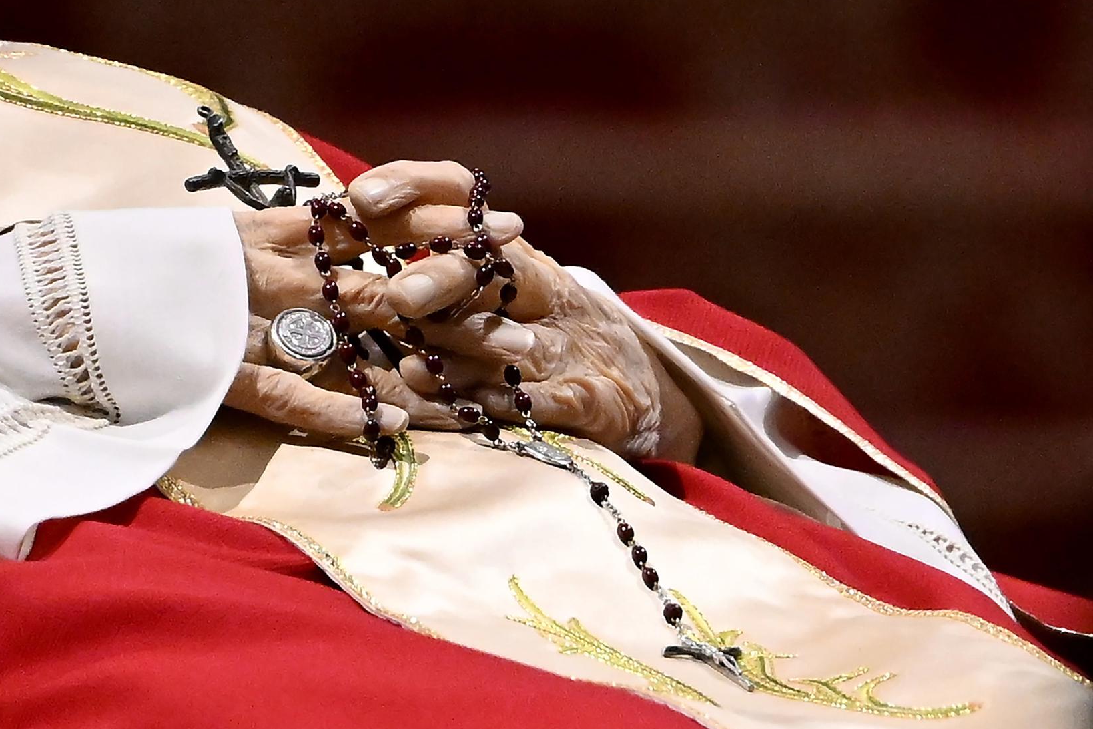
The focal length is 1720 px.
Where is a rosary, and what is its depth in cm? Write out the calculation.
Position in the image: (345, 344)
Edges: (201, 107), (750, 687)
Span in the image = √((750 - 201)² + (687 - 107)²) = 799 px
Physical span ≈ 28.8 cm
Depth = focal length · physical span / span in the image = 1720 · 28.8 / 799 = 62.0 cm
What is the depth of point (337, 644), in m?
0.518
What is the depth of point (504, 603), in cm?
57.1
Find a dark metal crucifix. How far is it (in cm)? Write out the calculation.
Position in the image: (246, 173)
Edges: (197, 111), (295, 197)
Span in the image = √((295 - 197)² + (197 - 111)²) = 130 px
Physical span ≈ 5.2 cm
Depth = focal length · physical span / span in the image = 1720 · 5.2 / 130 = 68.8 cm
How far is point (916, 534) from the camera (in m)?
0.728
